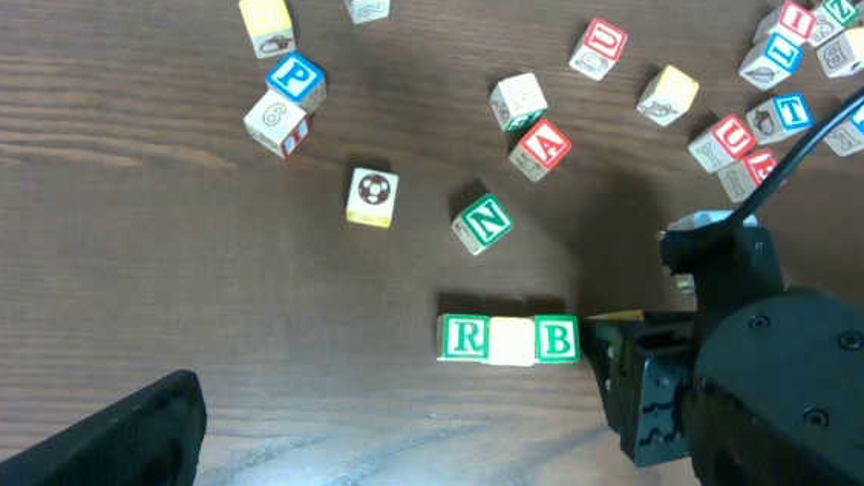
Starting a slow upward pan at the bottom of the picture, which would a viewer see before the other: the red-faced cube at (x=544, y=146) or the block at (x=264, y=8)?
the red-faced cube
If the red-faced cube at (x=544, y=146) were packed so it is in the same image column as the block at (x=264, y=8), would that mean pushing it right?
no
If the robot turned its wrist camera as little as possible so that the block at (x=264, y=8) ended up dead centre, would it turn left or right?
left
